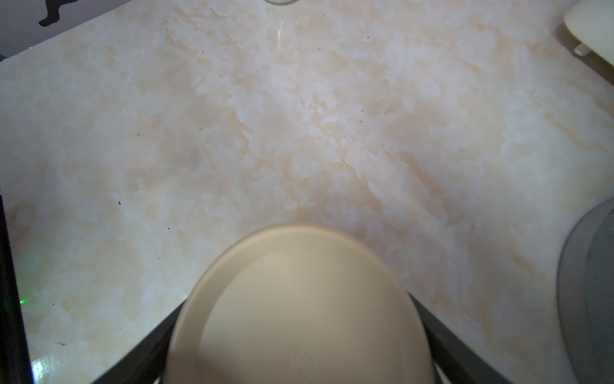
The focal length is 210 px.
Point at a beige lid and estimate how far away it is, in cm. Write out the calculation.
Position in the image: (297, 309)
Endpoints: (184, 304), (413, 304)
Size in pixels = 413 - 184 = 229 px
Real size ~ 7.0 cm
Distance from the camera = focal length * real size / size in pixels = 210 * 7.0 / 229 = 6.4 cm
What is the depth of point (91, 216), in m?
0.19
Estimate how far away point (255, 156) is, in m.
0.20
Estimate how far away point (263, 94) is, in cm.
22.4
